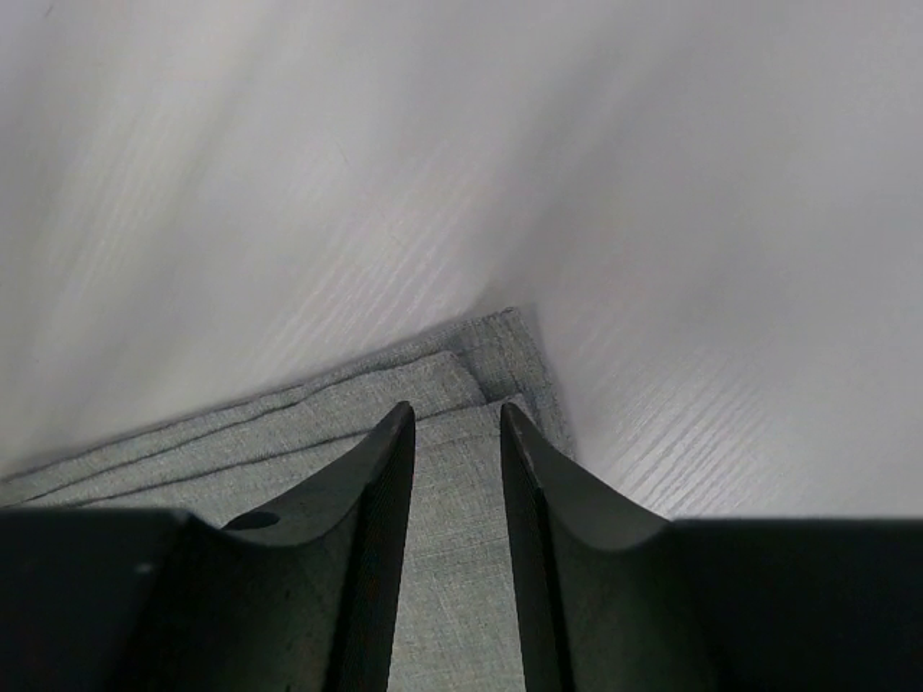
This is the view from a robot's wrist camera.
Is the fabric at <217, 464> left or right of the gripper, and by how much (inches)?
3.6 inches left

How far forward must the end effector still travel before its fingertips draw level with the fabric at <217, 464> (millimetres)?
~19 millimetres

